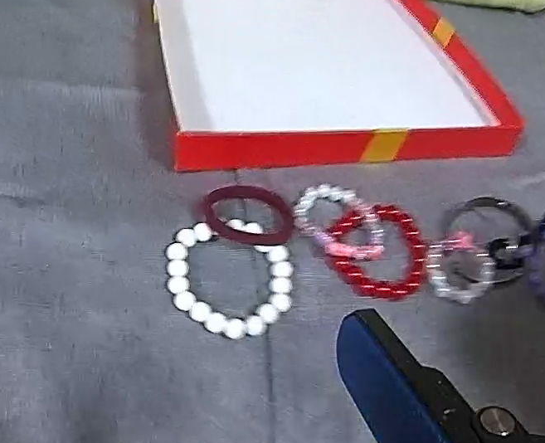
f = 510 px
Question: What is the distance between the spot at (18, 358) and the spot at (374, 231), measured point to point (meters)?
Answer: It's about 0.203 meters.

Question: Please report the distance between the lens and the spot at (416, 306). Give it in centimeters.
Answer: Somewhere near 27.6 centimeters.

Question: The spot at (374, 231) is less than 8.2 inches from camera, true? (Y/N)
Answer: N

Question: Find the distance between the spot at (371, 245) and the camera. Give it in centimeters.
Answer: Estimated at 28.7 centimeters.

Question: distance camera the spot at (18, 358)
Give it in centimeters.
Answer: 20.9 centimeters from the camera.

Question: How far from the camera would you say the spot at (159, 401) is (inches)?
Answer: 8.5 inches, roughly.

